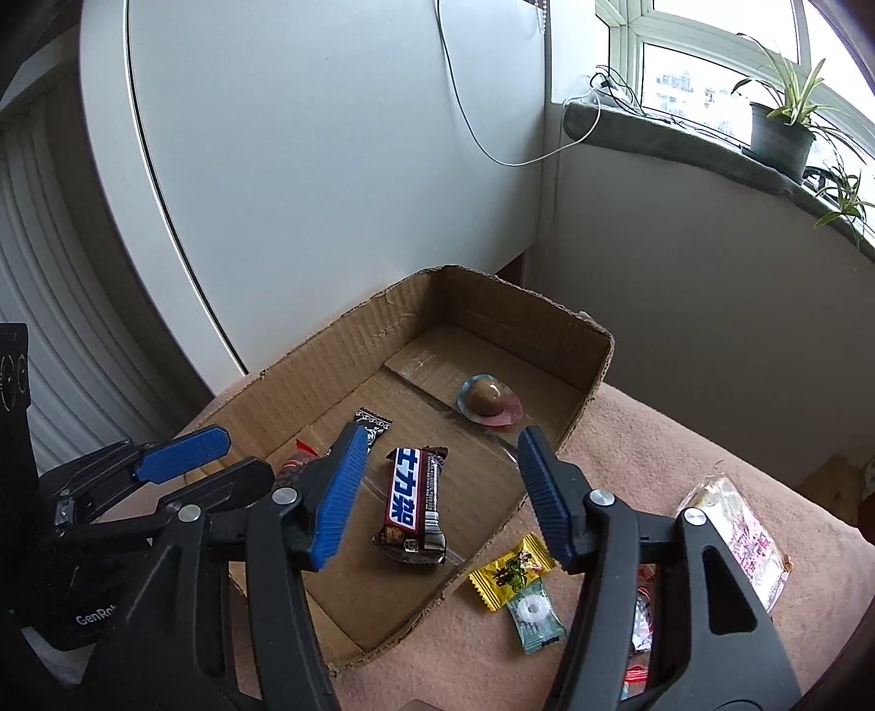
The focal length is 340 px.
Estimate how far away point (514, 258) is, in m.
0.667
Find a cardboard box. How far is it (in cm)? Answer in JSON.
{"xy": [350, 350], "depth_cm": 25.6}
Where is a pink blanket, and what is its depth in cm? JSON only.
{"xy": [684, 449], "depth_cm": 20.6}
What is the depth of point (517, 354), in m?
0.285
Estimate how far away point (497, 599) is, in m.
0.149
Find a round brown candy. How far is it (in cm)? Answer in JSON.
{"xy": [488, 401], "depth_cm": 23.2}
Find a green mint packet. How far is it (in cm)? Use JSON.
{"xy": [534, 613], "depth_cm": 13.9}
